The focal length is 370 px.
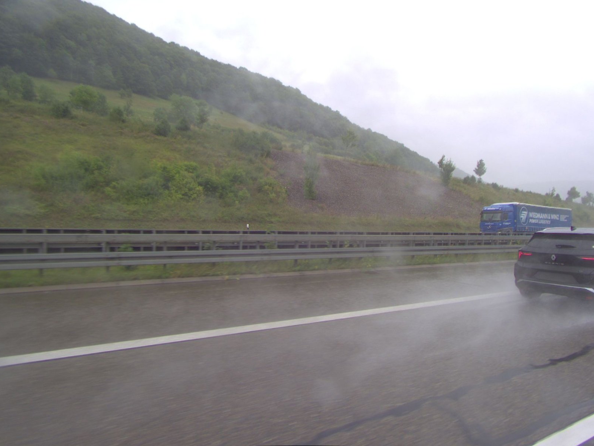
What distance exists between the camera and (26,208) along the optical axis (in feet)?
87.3

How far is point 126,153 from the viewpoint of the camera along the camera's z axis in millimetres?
38243

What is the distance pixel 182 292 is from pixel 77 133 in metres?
41.0

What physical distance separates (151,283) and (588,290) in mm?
8971

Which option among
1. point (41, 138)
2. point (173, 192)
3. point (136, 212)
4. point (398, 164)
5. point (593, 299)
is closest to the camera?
point (593, 299)

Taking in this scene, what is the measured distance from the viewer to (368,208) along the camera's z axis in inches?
1869

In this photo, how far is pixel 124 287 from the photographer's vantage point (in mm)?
8942

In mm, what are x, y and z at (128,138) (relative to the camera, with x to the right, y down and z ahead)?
(-20486, -9867, 45001)

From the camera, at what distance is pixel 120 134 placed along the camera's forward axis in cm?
4501

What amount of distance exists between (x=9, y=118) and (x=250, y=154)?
2673 centimetres

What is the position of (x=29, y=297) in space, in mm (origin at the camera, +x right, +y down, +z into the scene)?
(-5756, 1540, 7984)

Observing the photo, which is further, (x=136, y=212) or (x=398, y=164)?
(x=398, y=164)

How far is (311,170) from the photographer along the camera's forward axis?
44.6m

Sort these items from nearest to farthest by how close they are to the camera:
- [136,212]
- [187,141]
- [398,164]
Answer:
[136,212] < [187,141] < [398,164]

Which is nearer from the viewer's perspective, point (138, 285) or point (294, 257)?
point (138, 285)

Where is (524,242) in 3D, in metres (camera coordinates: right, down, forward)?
(3.77, 0.31, 5.99)

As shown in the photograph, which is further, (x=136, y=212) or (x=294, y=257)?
(x=136, y=212)

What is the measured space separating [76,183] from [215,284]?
1073 inches

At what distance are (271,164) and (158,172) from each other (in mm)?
19809

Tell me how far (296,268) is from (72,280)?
5.81 meters

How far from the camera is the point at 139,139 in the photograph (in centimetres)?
4570

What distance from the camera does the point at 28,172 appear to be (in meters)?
31.7

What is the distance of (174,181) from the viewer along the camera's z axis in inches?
1367
